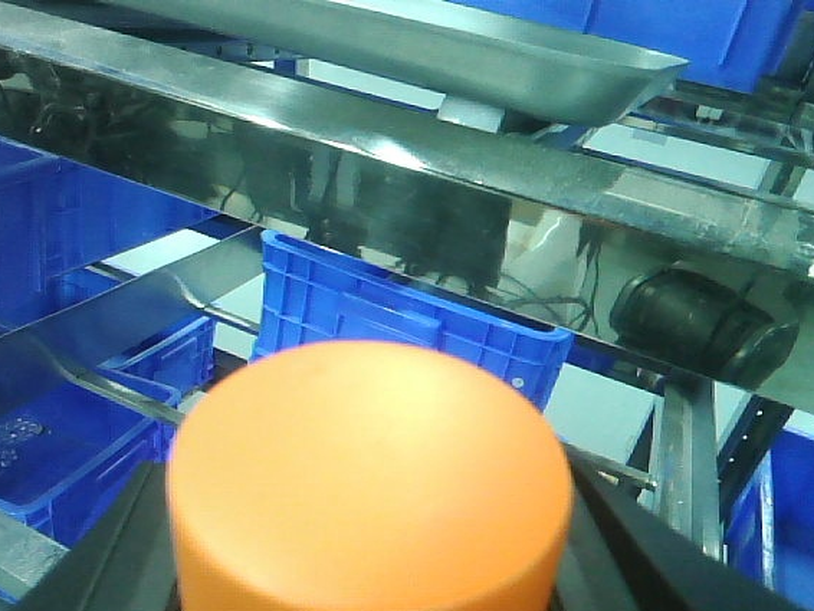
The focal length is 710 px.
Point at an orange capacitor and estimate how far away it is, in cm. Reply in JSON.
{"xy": [371, 492], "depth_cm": 8.0}
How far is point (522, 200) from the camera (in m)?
0.202
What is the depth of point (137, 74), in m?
0.250
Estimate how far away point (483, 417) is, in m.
0.089
